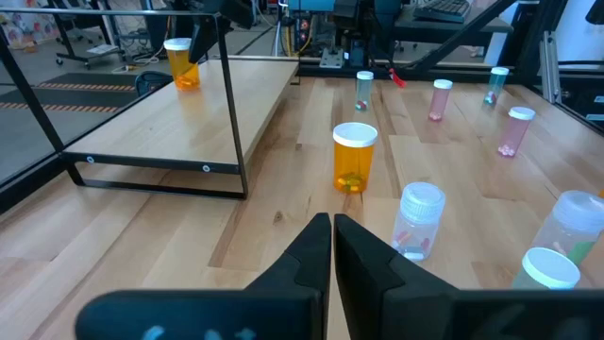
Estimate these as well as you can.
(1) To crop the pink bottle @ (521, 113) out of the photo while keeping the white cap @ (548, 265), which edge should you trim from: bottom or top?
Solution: top
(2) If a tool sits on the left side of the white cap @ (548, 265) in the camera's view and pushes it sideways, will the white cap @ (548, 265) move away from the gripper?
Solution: yes
